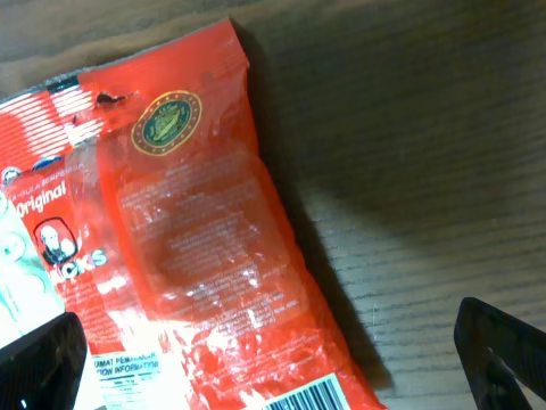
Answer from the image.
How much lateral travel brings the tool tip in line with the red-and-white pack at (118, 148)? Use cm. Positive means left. 5.1
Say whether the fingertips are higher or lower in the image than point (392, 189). lower
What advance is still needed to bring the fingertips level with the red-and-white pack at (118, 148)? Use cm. 5.5
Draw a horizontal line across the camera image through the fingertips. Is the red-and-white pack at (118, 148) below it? no
